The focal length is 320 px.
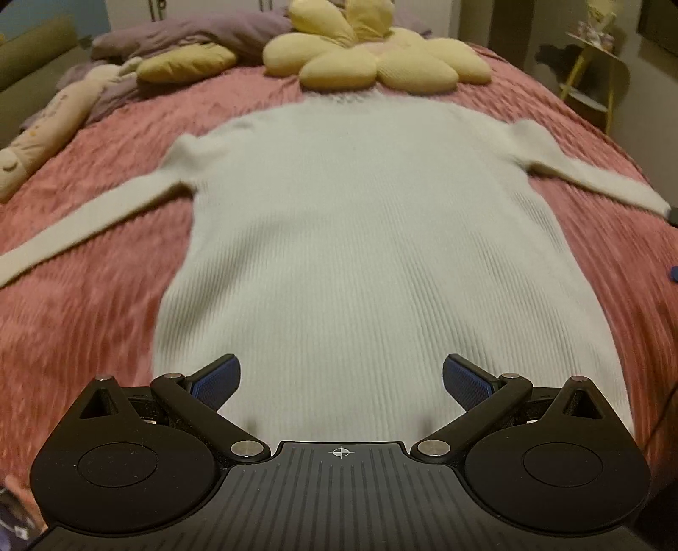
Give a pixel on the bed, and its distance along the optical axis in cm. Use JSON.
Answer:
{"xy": [106, 297], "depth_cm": 24.4}

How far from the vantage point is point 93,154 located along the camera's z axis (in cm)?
46.8

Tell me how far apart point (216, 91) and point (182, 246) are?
1.673ft

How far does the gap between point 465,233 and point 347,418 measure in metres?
0.19

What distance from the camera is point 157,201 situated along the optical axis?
335mm

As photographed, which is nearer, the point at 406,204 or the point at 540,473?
the point at 540,473

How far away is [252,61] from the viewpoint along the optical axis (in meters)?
0.70

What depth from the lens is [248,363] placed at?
0.656ft

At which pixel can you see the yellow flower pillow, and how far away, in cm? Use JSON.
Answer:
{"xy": [365, 59], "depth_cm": 51.6}

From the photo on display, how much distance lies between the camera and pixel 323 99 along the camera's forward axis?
1.570 feet

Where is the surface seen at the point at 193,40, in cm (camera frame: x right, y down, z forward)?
(-43.4, -70.9, 66.8)

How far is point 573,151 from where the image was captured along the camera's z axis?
395 mm

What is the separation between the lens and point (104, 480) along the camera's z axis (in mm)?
40

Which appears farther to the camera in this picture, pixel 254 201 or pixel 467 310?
pixel 254 201

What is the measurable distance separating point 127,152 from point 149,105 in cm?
28.9

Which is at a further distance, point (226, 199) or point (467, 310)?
point (226, 199)

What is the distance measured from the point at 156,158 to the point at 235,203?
250 millimetres

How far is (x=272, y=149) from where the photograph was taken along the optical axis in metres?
0.37

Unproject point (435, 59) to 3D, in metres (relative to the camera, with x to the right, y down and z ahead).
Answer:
(0.192, -0.440, 0.504)
